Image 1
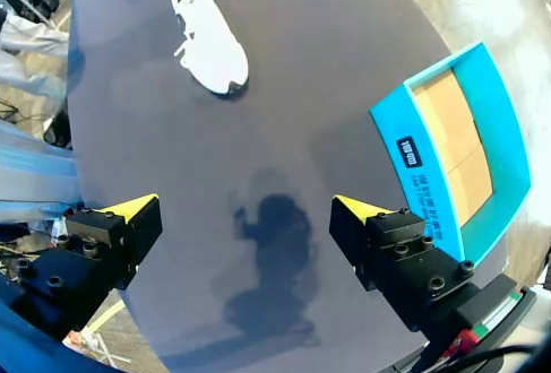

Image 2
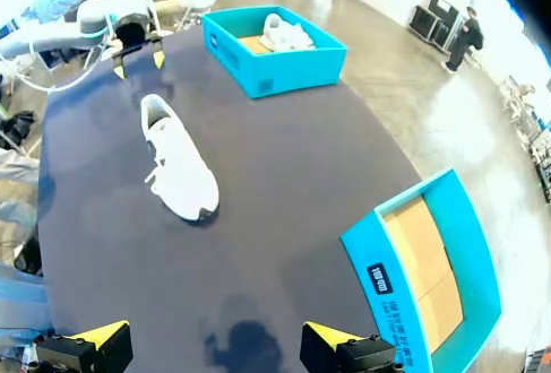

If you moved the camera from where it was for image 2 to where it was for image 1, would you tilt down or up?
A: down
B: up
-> A
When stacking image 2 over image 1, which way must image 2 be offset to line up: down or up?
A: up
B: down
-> A
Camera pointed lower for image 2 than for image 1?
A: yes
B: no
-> B
